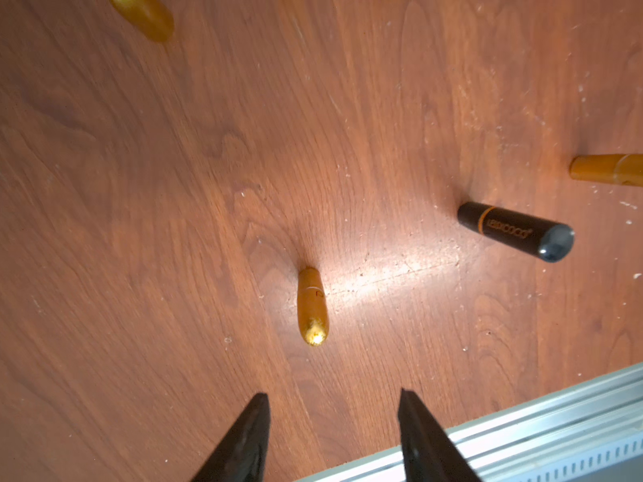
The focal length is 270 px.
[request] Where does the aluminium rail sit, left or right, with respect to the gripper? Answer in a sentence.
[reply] That's right.
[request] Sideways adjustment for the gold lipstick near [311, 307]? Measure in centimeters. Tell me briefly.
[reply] Estimate: 1.5 cm to the left.
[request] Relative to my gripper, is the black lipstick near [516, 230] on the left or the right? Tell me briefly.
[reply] Confirmed: right.
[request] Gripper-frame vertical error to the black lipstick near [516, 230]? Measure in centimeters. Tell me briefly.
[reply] Should be 2.6 cm up.
